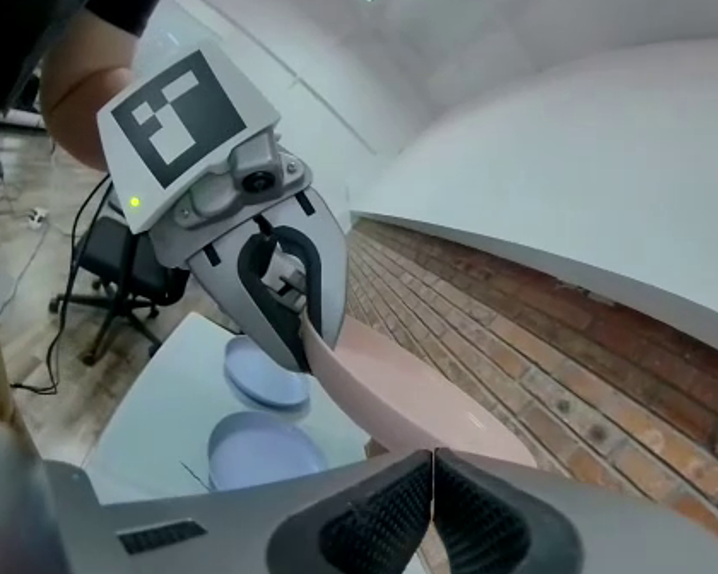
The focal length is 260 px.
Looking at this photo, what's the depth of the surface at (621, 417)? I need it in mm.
It's 263 mm away.

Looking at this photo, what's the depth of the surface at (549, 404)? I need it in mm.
It's 395 mm away.

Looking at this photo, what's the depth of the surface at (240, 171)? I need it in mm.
It's 132 mm away.

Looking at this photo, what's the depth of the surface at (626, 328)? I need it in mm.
It's 337 mm away.

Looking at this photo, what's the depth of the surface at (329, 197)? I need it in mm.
It's 3310 mm away.

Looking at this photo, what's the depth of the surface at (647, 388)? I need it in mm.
It's 248 mm away.

